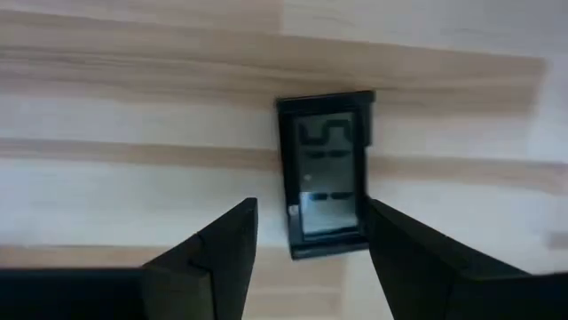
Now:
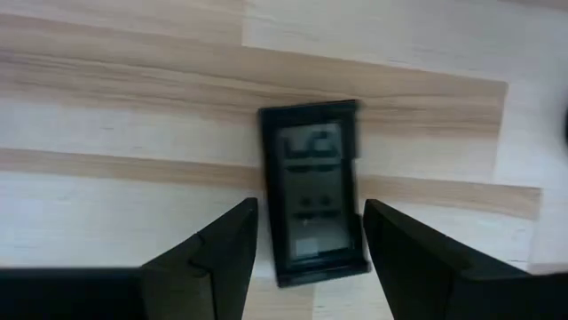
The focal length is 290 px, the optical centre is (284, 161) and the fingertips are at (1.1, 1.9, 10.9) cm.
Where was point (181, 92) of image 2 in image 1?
[205, 82]
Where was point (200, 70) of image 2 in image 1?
[229, 60]
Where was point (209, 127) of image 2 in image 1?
[229, 114]
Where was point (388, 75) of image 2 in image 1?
[419, 57]
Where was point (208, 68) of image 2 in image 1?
[237, 58]
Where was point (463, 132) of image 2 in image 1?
[494, 112]
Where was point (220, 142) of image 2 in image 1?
[239, 127]
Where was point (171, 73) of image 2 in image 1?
[200, 64]
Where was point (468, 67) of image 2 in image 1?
[504, 46]
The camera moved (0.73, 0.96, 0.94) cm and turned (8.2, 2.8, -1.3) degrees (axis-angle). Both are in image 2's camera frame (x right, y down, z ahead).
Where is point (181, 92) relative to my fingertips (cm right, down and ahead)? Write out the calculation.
Same point in image 1: (205, 82)
Lens distortion: small
Without the rotation = (205, 82) rotated by (-8.2, -2.8, 1.3) degrees = (193, 123)
Parallax in y = 123 − 92 = 31 px
Pixels from centre = 123 − 161 = -38 px
Depth = (focal length × move down − pixels from centre × move ahead) ÷ parallax = (290 × 0.96 − (-38) × 0.94) ÷ 31 = (278.4 − (-35.72)) ÷ 31 = 314.12 ÷ 31 = 10.1 cm
Right of the camera = (x − centre x) × depth ÷ focal length = (181 − 284) × 10.1 ÷ 290 = -3.6 cm
Down from the camera = (y − centre y) × depth ÷ focal length = (92 − 161) × 10.1 ÷ 290 = -2.4 cm
From the fingertips = (right, down, depth) − fingertips = (-3.6, -2.4, 10.1) − (1.1, 1.9, 10.9) = (-4.7, -4.3, -0.8) cm
Between the fingers? no
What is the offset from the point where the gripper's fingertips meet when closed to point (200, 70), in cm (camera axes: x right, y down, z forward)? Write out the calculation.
Same point in image 1: (229, 60)
Lens distortion: small
Without the rotation = (229, 60) rotated by (-8.2, -2.8, 1.3) degrees = (218, 103)
Parallax in y = 103 − 70 = 33 px
Pixels from centre = 103 − 161 = -58 px
Depth = (focal length × move down − pixels from centre × move ahead) ÷ parallax = (290 × 0.96 − (-58) × 0.94) ÷ 33 = (278.4 − (-54.52)) ÷ 33 = 332.92 ÷ 33 = 10.1 cm
Right of the camera = (x − centre x) × depth ÷ focal length = (200 − 284) × 10.1 ÷ 290 = -2.9 cm
Down from the camera = (y − centre y) × depth ÷ focal length = (70 − 161) × 10.1 ÷ 290 = -3.2 cm
From the fingertips = (right, down, depth) − fingertips = (-2.9, -3.2, 10.1) − (1.1, 1.9, 10.9) = (-4.0, -5.1, -0.8) cm
Between the fingers? no
